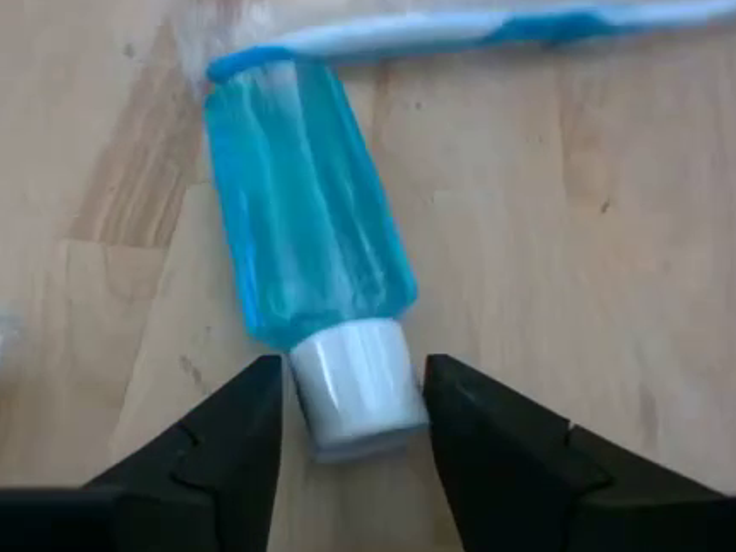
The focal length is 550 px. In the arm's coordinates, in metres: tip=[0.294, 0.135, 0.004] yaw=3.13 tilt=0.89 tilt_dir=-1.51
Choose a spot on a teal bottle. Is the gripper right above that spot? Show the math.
Teal bottle: at (309, 228)
Going straight down, the gripper lands at: (353, 375)
Error right in the image ≈ -0.007 m
Error up in the image ≈ 0.028 m
Image right, in the arm's axes = (cos(yaw), sin(yaw)) = (cos(3.13), sin(3.13)) = (-1.000, 0.012)
Image up, in the arm's axes = (-sin(yaw), cos(yaw)) = (-0.012, -1.000)
Move = error right * image right + error up * image up = -0.007 * (-1.000, 0.012) + 0.028 * (-0.012, -1.000) = (0.007, -0.028) m
Goal = tip + move = (0.294, 0.135) + (0.007, -0.028) = (0.301, 0.107) m
Distance to move = sqrt(0.007^2 + (-0.028)^2) = 0.029 m
Lined up (within 0.02 m)? 0.029 >= 0.02, so no
